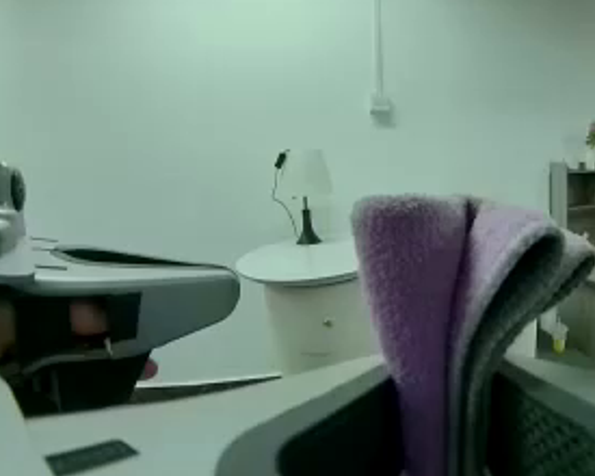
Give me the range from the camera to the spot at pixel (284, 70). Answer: 54.7 in
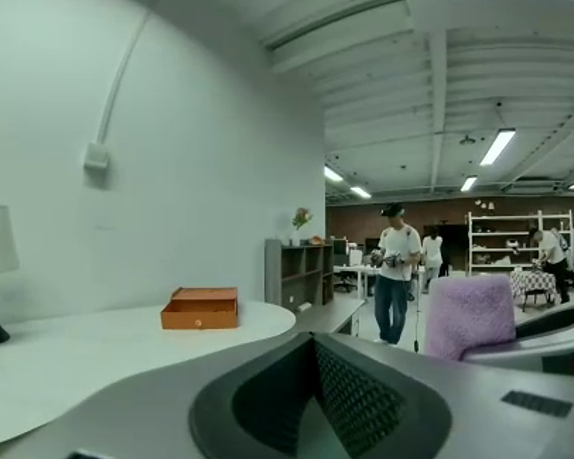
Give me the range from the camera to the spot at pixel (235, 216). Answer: 50.4 in
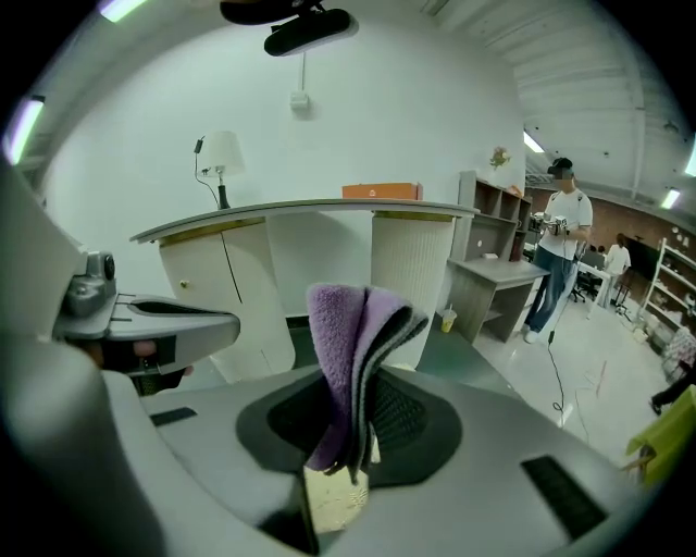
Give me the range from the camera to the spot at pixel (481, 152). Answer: 32.5 in
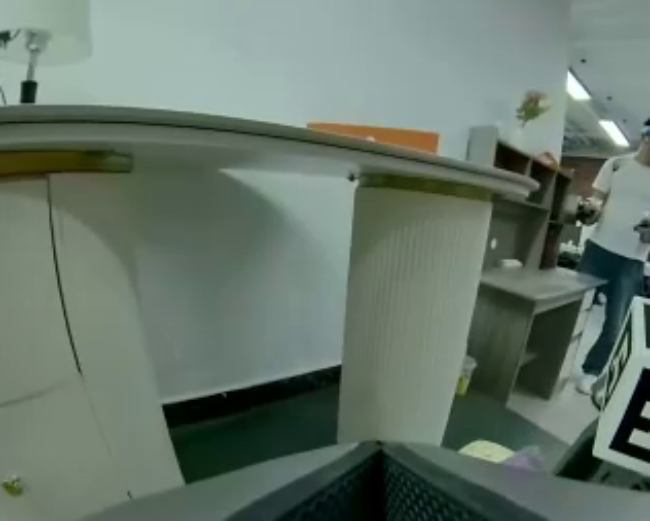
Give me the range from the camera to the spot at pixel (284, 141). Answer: 13.0 in
